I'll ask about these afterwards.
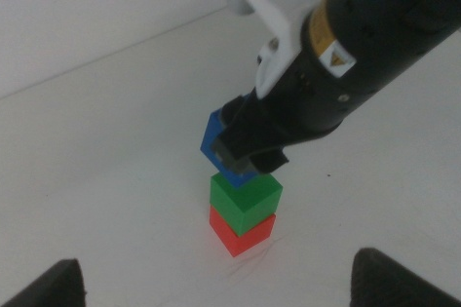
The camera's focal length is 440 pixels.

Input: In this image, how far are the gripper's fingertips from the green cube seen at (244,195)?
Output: The gap between the jaw tips and the green cube seen at (244,195) is about 29.2 centimeters.
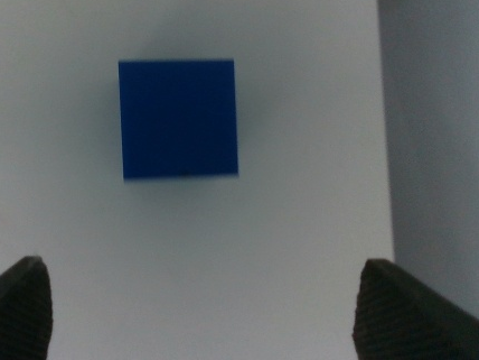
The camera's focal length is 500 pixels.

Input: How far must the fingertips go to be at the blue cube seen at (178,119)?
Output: The blue cube seen at (178,119) is located 11.3 centimeters from the end effector's fingertips.
